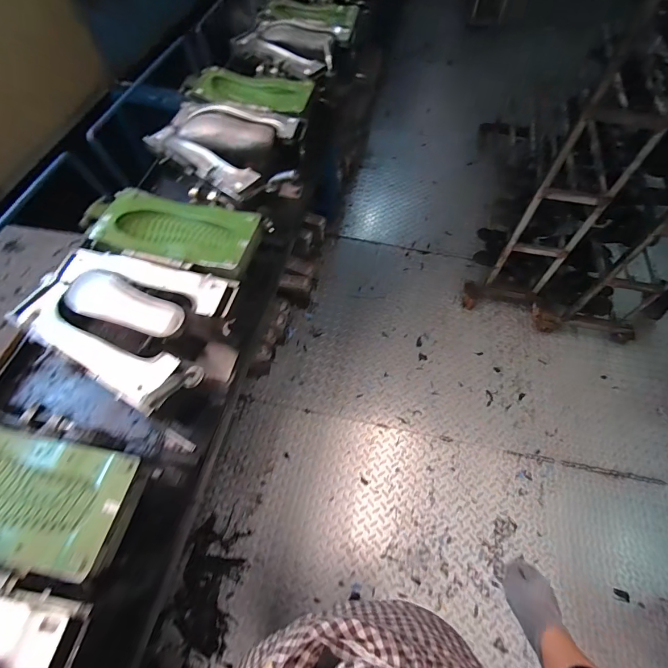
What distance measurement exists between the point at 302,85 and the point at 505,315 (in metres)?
1.304

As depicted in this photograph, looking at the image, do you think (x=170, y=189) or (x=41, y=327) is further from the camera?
(x=170, y=189)

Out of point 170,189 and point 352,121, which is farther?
point 352,121

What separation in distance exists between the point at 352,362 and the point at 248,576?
851mm

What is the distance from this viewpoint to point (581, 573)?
1247mm

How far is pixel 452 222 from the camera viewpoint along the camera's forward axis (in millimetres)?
1979

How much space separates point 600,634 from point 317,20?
235.9cm

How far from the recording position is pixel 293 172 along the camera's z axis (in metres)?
0.908

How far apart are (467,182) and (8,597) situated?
2321mm

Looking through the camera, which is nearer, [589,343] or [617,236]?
[617,236]

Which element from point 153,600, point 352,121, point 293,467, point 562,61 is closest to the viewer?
point 153,600

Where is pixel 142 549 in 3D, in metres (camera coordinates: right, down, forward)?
(-0.364, 0.411, 0.735)

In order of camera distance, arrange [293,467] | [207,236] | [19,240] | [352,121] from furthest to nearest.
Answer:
[352,121] > [293,467] > [19,240] > [207,236]

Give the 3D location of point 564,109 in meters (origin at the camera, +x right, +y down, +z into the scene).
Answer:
(0.945, -0.921, 1.422)

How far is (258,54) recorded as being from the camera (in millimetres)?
1273

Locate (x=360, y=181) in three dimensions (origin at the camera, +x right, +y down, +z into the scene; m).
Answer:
(0.165, -0.909, 2.150)

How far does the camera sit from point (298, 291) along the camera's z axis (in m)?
1.575

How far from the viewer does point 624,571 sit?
124.8cm

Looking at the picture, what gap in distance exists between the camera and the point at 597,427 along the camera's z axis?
1.490 m

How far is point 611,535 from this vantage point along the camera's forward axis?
129.7 cm

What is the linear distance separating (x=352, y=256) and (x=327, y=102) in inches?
29.63

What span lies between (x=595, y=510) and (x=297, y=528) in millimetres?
1115

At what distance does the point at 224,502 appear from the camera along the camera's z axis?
4.476 feet
